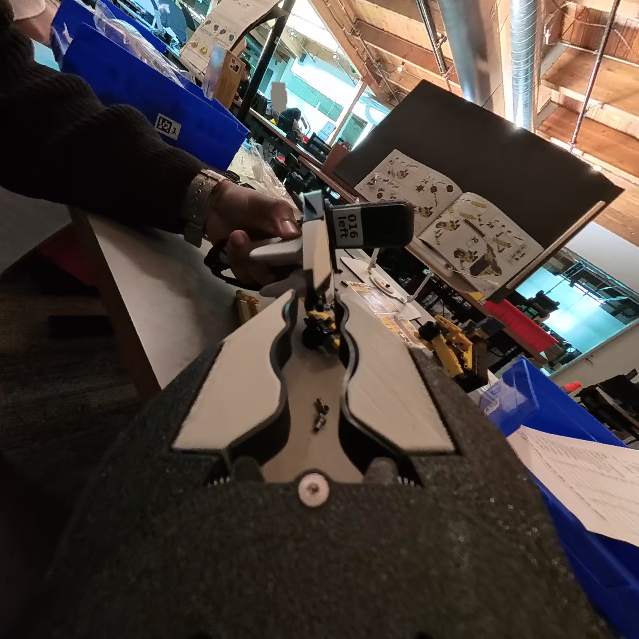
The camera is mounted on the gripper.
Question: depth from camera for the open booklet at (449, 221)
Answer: Approximately 513 millimeters

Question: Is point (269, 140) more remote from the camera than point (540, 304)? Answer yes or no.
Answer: Yes

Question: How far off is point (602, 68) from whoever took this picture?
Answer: Approximately 3026 millimeters

